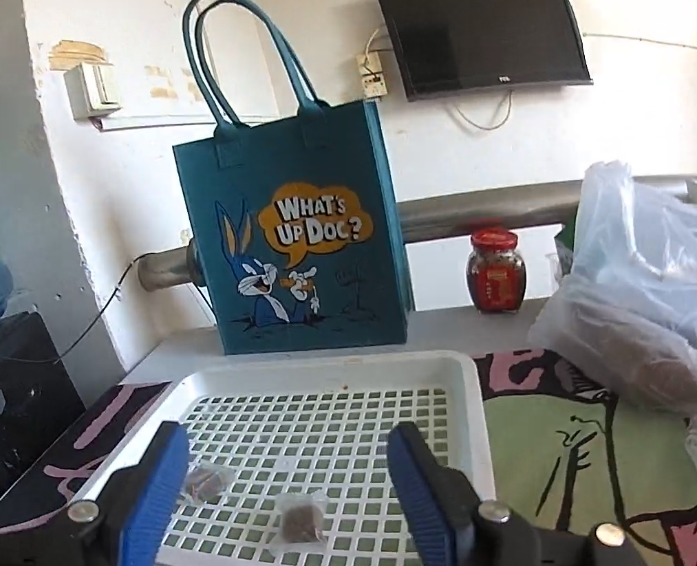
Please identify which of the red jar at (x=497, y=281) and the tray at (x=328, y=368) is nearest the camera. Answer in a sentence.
Looking at the red jar at (x=497, y=281) and the tray at (x=328, y=368), what sits nearer the lens is the tray.
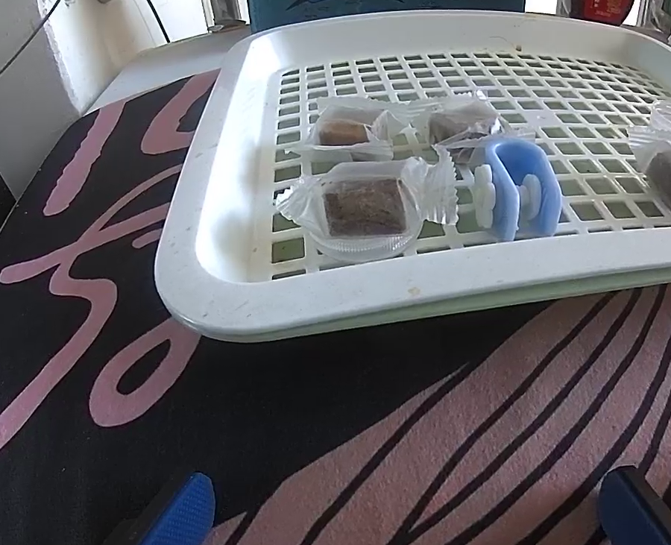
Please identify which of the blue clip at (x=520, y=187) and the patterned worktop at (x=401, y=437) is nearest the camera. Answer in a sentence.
Looking at the blue clip at (x=520, y=187) and the patterned worktop at (x=401, y=437), what sits nearer the lens is the patterned worktop.
